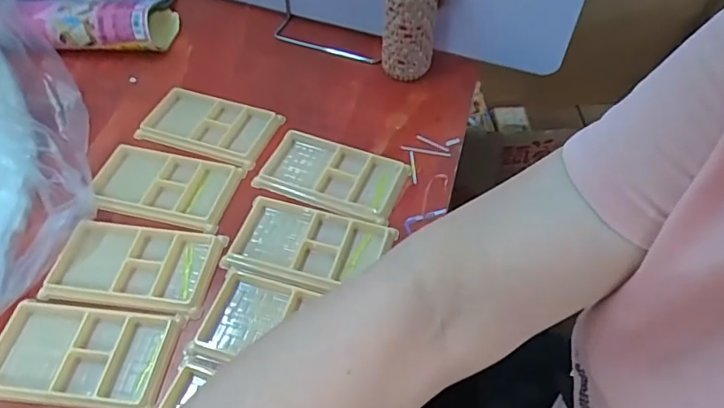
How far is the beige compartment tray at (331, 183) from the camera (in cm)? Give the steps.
Endpoints: (267, 159), (399, 198)
Actual span ≈ 13.4 cm
Span in pixels = √((399 - 267)² + (198 - 159)²) = 138 px
Focal length ≈ 520 px
Distance = focal length · actual span / span in pixels = 520 · 13.4 / 138 = 50.5 cm
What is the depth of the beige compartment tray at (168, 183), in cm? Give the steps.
Endpoints: (98, 172), (229, 201)
Actual span ≈ 12.9 cm
Span in pixels = √((229 - 98)² + (201 - 172)²) = 134 px
Distance = focal length · actual span / span in pixels = 520 · 12.9 / 134 = 50.1 cm
